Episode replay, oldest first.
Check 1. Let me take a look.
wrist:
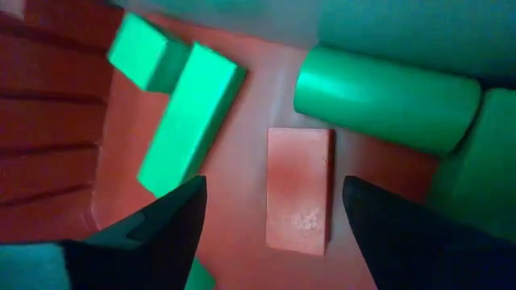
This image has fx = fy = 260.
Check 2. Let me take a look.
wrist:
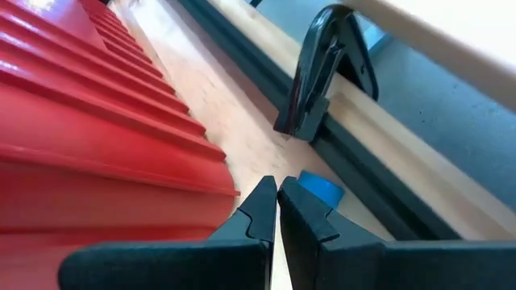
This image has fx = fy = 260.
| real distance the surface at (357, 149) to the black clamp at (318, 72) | 0.05 m |
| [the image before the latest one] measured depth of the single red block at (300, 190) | 0.12 m |
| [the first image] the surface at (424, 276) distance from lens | 0.06 m |
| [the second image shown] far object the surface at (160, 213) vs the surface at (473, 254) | the surface at (160, 213) |
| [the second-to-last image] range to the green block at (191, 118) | 0.14 m |
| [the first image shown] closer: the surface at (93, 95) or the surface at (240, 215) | the surface at (240, 215) |
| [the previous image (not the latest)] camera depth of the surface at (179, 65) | 0.15 m |
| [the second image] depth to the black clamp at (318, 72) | 0.14 m |
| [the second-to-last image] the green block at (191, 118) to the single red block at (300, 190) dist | 0.07 m |
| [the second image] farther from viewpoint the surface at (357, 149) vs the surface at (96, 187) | the surface at (357, 149) |
